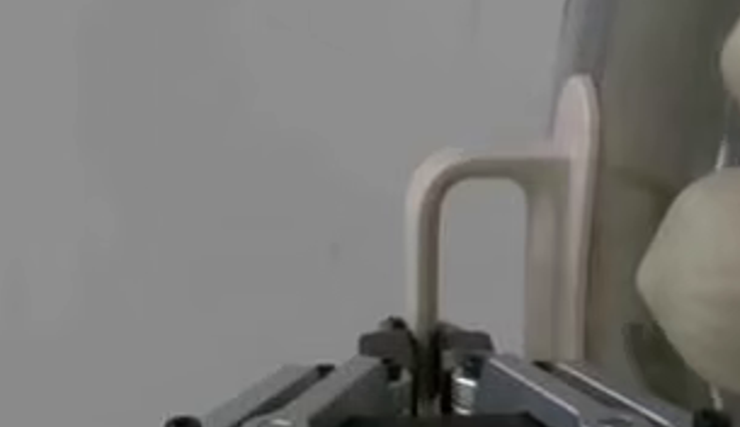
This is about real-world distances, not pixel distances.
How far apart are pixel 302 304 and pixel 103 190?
152 millimetres

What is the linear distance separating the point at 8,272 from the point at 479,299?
0.32 meters

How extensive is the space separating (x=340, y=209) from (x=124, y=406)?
0.676 ft

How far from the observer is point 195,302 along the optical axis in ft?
1.79

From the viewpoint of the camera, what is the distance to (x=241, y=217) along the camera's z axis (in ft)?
1.74

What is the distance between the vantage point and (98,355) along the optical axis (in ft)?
1.83

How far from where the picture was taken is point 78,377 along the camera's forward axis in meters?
0.56

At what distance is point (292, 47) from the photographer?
50.3 cm

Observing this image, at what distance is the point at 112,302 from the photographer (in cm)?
54.7

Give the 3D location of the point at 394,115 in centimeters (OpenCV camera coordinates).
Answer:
(1.6, -6.4, 51.3)

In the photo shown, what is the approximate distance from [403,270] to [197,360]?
15.5 cm

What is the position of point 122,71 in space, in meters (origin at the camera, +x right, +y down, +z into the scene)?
(-0.159, -0.092, 0.510)

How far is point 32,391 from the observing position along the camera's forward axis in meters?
0.56

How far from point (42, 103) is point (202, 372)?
0.21m

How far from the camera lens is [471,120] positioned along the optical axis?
1.682 ft

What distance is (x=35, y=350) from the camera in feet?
1.83

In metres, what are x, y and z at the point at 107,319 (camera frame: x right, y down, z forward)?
(-0.178, 0.071, 0.550)

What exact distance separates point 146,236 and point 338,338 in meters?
0.14
